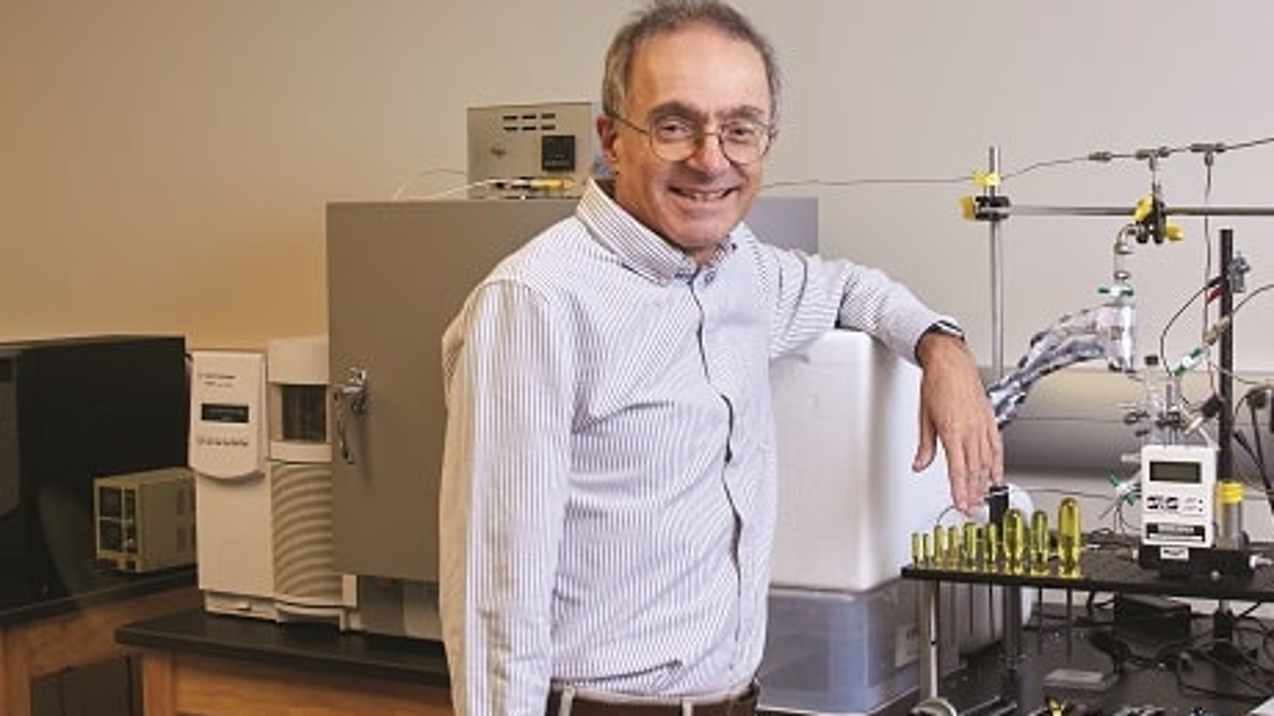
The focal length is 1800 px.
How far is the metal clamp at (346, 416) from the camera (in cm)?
264.6
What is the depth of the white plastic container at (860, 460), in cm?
236.3
